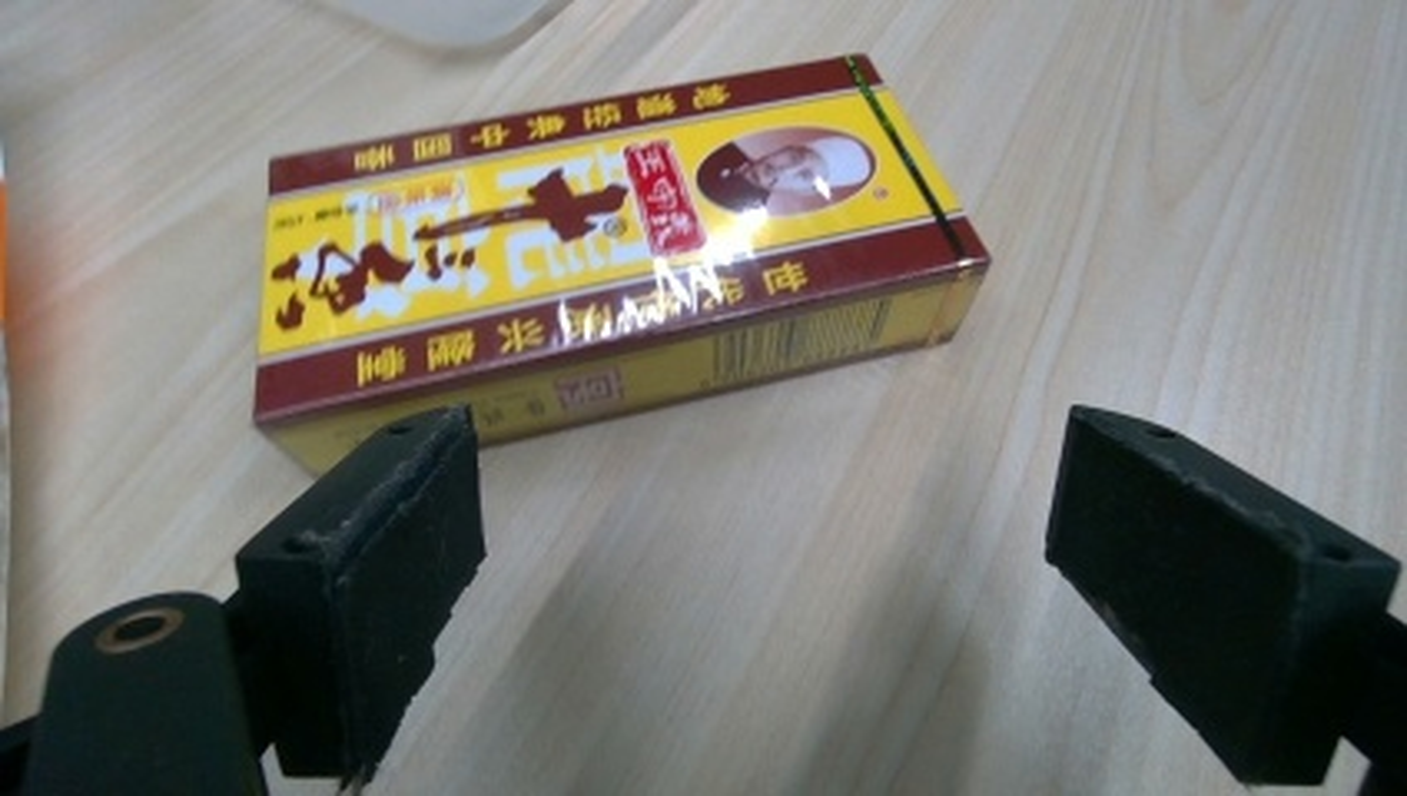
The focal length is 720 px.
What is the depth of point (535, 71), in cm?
18.4
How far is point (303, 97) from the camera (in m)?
0.179
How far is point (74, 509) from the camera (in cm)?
12.7
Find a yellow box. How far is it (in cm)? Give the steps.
Pixel: (615, 250)
Endpoints: (260, 322), (952, 196)
Span in the image = √((952 - 260)² + (322 - 196)²) = 703 px
Actual span ≈ 11.9 cm
Distance from the camera = focal length · actual span / span in the image = 720 · 11.9 / 703 = 12.2 cm
